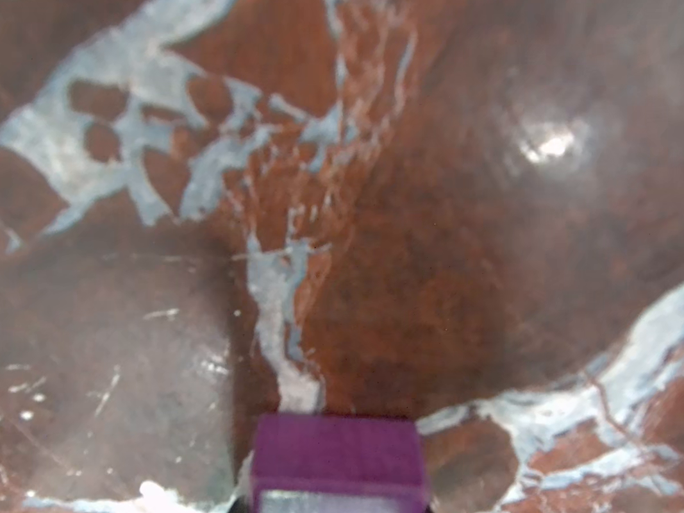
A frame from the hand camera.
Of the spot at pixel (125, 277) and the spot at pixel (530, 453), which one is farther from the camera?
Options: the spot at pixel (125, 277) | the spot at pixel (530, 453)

the spot at pixel (530, 453)

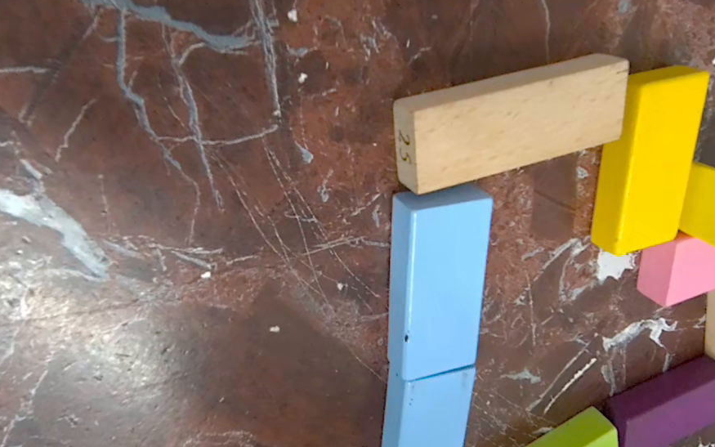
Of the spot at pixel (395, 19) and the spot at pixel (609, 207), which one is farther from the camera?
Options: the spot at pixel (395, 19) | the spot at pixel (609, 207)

the spot at pixel (609, 207)

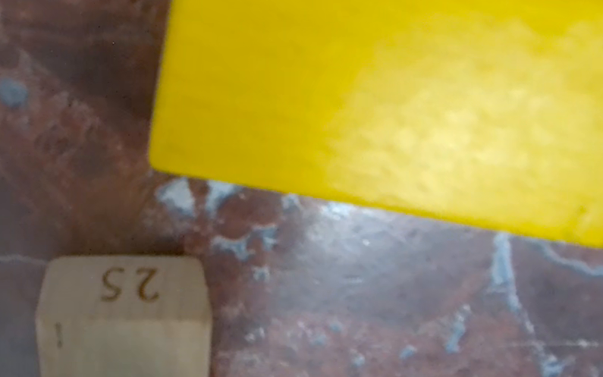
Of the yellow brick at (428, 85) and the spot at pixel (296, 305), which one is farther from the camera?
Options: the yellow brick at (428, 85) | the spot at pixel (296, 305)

the spot at pixel (296, 305)

